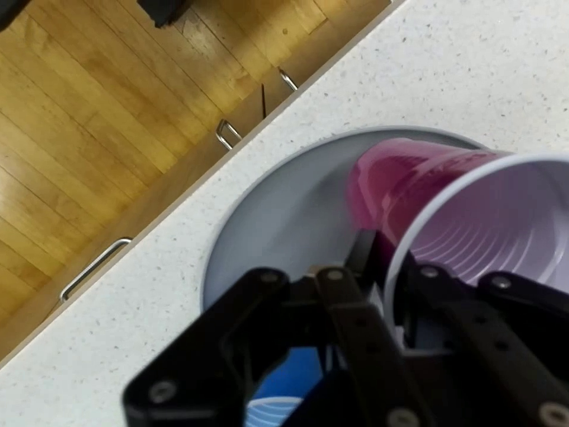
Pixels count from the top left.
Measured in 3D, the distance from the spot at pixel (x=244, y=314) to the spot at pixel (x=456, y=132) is 9in.
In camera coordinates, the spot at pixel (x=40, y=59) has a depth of 41in.
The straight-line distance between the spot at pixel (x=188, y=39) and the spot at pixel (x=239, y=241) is 35in.
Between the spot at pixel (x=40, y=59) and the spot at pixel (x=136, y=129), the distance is 11in.
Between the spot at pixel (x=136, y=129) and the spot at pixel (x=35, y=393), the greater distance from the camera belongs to the spot at pixel (x=136, y=129).
